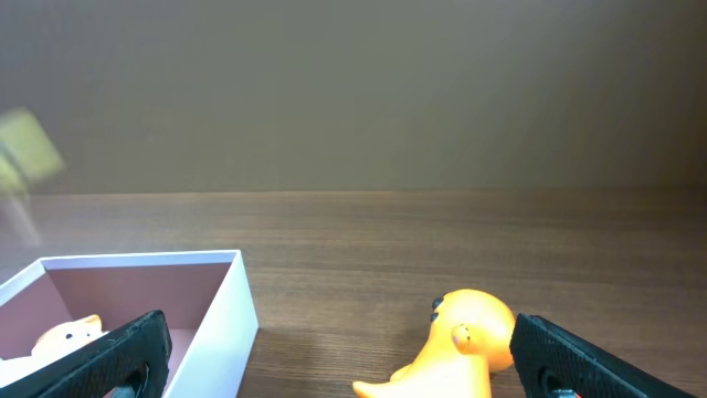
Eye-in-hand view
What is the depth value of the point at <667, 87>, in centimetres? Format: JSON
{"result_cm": 52.1}
